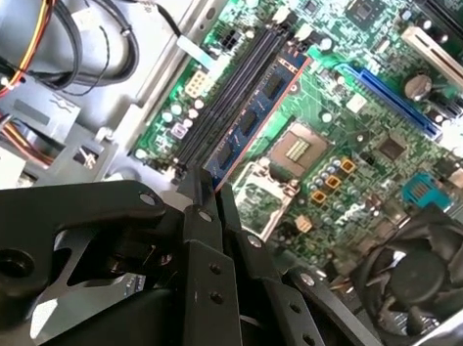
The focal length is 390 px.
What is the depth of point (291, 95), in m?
0.313
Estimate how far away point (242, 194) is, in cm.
34.4
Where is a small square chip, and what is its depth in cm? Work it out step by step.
Pixel: (365, 8)
Endpoints: (354, 0), (377, 19)
Size in pixels = sqrt((377 - 354)^2 + (19 - 0)^2) = 30 px
True size: about 2.3 cm
Depth = focal length * true size / size in pixels = 390 * 2.3 / 30 = 29.9 cm
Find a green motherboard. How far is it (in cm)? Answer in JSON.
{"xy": [342, 162], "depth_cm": 33.9}
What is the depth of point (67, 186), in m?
0.097
